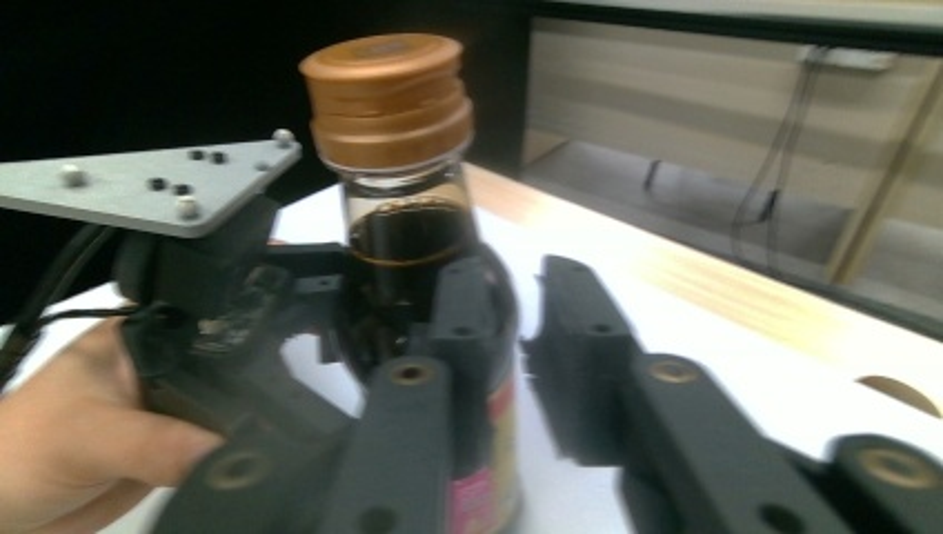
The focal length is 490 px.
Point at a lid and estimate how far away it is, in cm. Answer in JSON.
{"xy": [390, 105], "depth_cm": 10.9}
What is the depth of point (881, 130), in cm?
111.7
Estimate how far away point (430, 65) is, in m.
0.108
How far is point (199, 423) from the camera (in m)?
0.150
